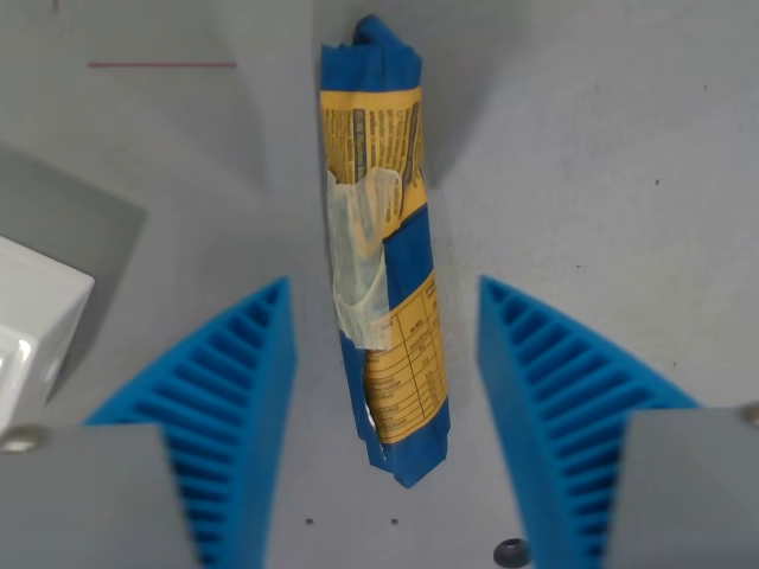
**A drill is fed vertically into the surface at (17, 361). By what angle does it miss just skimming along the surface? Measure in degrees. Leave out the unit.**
68

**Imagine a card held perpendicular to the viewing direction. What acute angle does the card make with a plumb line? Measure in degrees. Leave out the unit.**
64

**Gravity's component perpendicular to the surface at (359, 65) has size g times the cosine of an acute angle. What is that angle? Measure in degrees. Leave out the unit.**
46

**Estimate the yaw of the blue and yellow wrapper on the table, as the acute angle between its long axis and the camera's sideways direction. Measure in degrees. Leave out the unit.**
83

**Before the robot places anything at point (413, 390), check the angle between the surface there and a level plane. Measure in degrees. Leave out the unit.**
41

